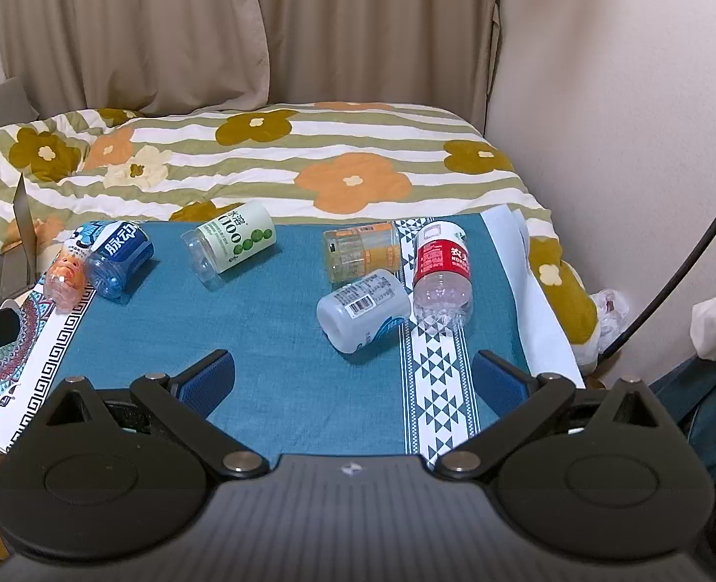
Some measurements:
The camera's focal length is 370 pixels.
depth reading for the surface at (298, 183) = 0.918 meters.
the surface at (564, 283) ↔ the surface at (626, 138) distance = 0.424 meters.
depth excess of the surface at (410, 178) over the surface at (137, 420) = 0.857 meters.
the surface at (629, 239) z-depth = 0.696 meters.
the surface at (564, 283) camera distance = 0.600 meters.
depth of the surface at (404, 3) = 1.102 meters.
real distance the surface at (410, 178) to the surface at (137, 420) = 0.938 meters.
